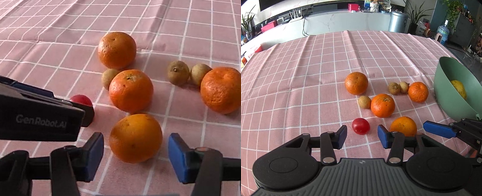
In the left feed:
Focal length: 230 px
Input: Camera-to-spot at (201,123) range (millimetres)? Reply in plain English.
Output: About 211 mm from the camera.
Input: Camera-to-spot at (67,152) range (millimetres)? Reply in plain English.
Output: About 102 mm from the camera.
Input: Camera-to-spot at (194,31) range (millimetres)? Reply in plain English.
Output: About 312 mm from the camera.
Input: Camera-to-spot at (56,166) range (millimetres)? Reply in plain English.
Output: About 87 mm from the camera.
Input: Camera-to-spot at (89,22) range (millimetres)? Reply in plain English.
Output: About 370 mm from the camera.
